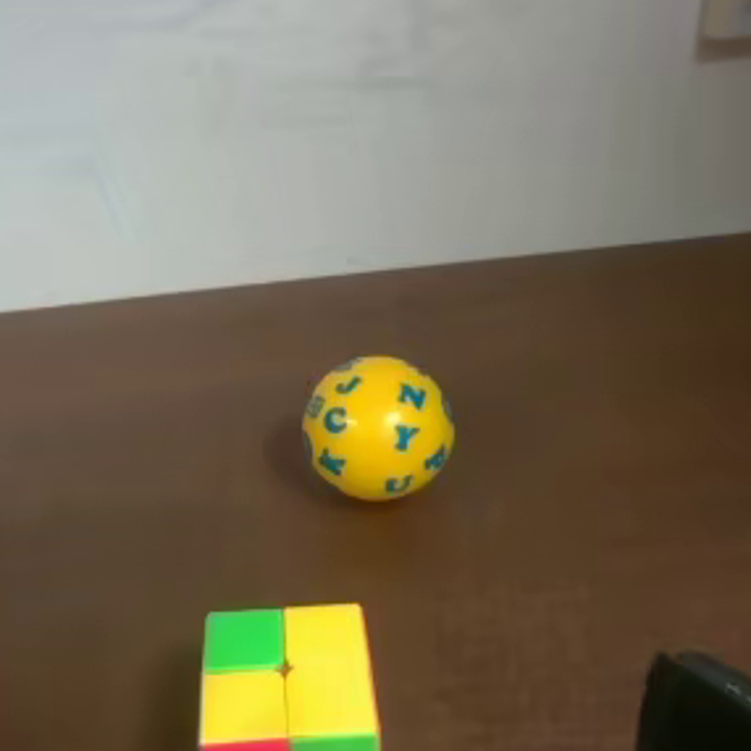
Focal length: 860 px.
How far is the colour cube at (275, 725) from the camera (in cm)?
23.7
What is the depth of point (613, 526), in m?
0.364
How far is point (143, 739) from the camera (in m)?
0.292
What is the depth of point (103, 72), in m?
0.552
